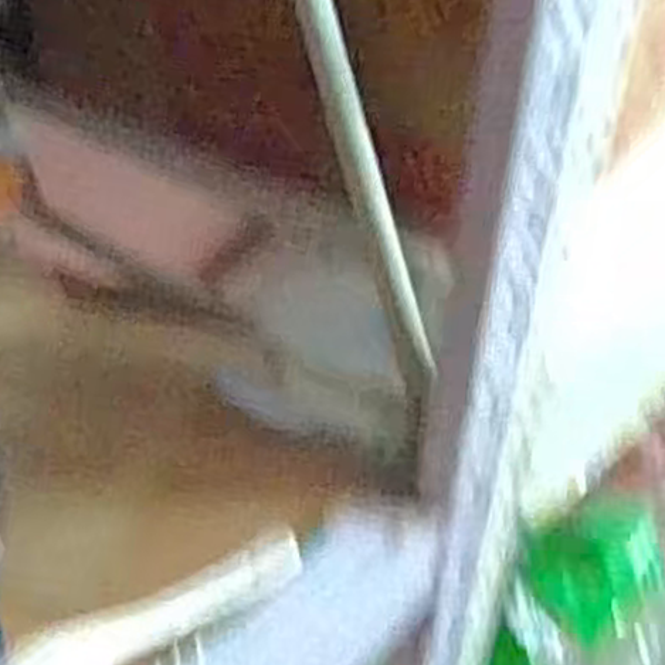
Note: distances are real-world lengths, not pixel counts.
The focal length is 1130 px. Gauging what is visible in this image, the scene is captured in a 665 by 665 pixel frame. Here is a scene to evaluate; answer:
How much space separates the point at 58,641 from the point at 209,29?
367 mm

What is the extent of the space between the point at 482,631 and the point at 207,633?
0.929 ft

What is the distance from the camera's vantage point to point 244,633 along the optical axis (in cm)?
50.6

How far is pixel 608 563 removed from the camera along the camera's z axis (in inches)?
35.06

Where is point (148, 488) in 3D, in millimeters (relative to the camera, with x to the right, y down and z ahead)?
(-96, 81, 587)

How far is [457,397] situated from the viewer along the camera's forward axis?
53.6 cm

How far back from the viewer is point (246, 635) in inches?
19.91

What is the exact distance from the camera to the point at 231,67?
677 mm

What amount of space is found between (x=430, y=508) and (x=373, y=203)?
161 mm

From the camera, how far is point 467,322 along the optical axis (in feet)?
1.68

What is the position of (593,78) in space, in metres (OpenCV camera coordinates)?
(0.110, -0.107, 0.484)

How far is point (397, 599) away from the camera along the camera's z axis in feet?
1.88

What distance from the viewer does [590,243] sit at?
114.3 centimetres

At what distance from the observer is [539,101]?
451 millimetres

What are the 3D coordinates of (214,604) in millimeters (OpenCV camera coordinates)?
(-53, 121, 508)
